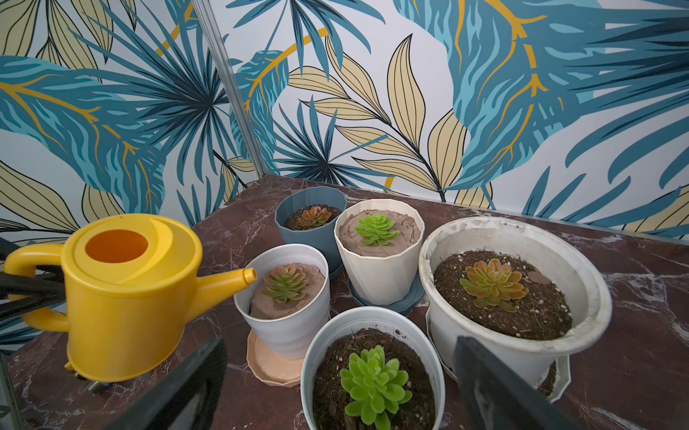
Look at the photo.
**Question:** Is the faceted cream pot @ (376, 275) to the gripper's left or to its right? Format: JSON
**Answer:** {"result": "right"}

**Question:** Is the faceted slate-blue pot @ (305, 238) to the gripper's left or to its right? Format: JSON
**Answer:** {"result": "left"}

**Question:** Is the pink-tinged succulent @ (285, 284) to the gripper's left or to its right? Format: JSON
**Answer:** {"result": "left"}

**Question:** Is the ribbed white pot @ (286, 331) to the gripper's left or to its right? Format: JSON
**Answer:** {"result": "left"}

**Question:** How far does the faceted slate-blue pot @ (305, 238) lie from the point of view of this shot? Report lengths in mm. Format: JSON
**Answer:** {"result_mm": 400}

**Question:** In the direction the gripper is pointing, how far off is the pink-tinged succulent @ (285, 284)? Report lengths in mm. Format: JSON
**Answer:** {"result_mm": 197}

**Question:** What distance separates the ribbed white pot @ (286, 331) from the camera? Report lengths in mm. Format: JSON
**Answer:** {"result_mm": 309}

